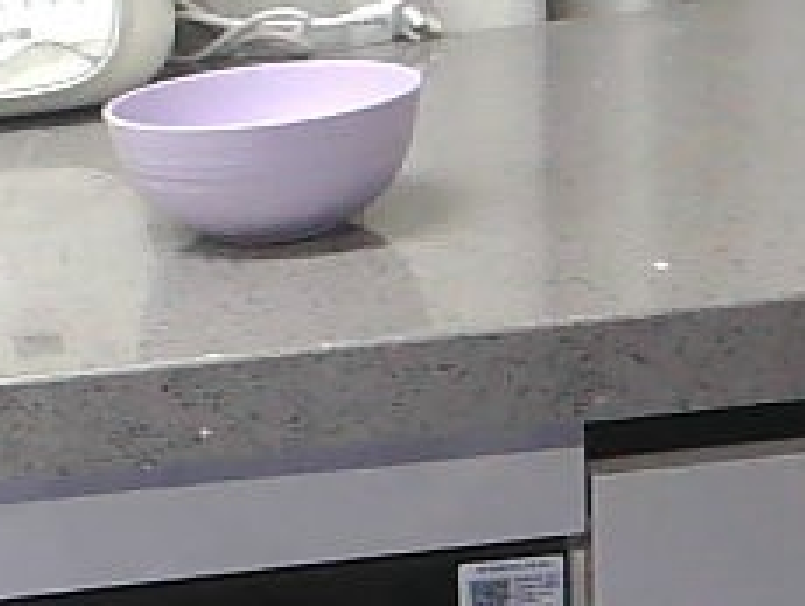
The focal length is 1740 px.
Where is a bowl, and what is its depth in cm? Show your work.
Location: (260, 155)
Edges: (117, 150), (407, 150)
Apparent span = 407 - 117 = 290 px
Physical span ≈ 11.8 cm
Distance from the camera = focal length * physical span / apparent span = 1740 * 11.8 / 290 = 70.8 cm
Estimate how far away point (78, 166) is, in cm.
90.7
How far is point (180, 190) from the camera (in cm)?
71.0
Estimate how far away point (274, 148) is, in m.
0.680
